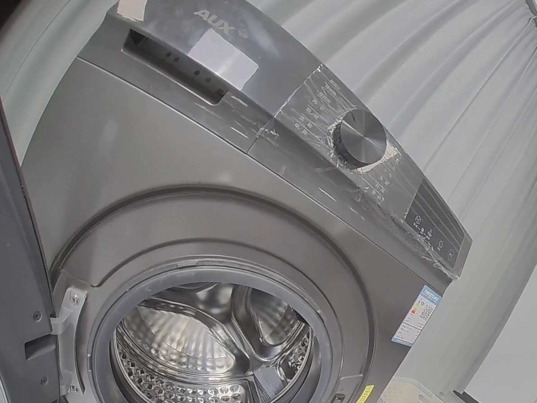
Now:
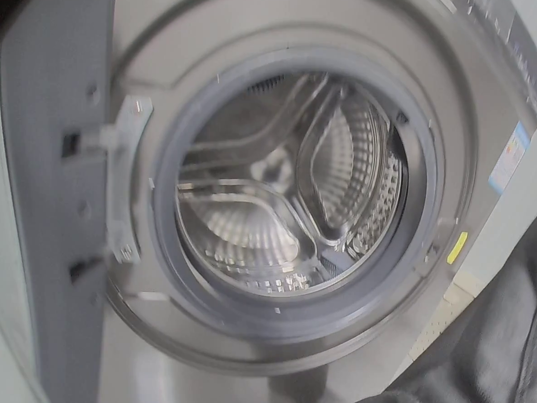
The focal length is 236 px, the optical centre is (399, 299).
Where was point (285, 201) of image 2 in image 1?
[221, 324]
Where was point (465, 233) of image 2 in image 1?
[370, 385]
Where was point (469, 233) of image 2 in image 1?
[375, 385]
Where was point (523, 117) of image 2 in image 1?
[430, 280]
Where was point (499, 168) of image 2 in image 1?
[405, 328]
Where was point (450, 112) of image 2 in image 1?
[343, 295]
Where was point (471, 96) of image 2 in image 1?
[365, 278]
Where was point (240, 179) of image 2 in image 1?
[182, 303]
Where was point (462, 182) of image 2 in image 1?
[362, 346]
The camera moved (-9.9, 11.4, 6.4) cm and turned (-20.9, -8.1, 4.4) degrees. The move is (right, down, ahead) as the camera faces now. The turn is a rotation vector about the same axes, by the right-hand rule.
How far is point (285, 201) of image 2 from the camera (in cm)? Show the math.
Match in image 1: (221, 324)
Lens distortion: too large to triangulate
Depth by eye ~ 46.5 cm
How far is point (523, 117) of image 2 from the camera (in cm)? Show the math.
Match in image 1: (430, 280)
Lens distortion: too large to triangulate
Depth by eye ~ 29.7 cm
